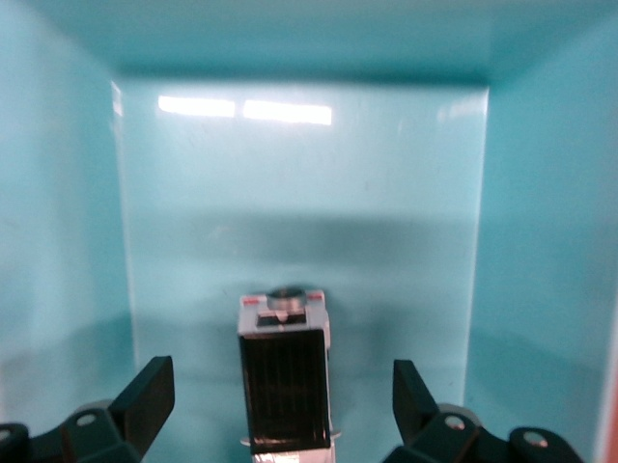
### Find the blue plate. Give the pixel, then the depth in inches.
Not found

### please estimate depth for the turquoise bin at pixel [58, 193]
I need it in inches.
Around 6.6 inches

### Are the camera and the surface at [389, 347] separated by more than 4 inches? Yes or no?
Yes

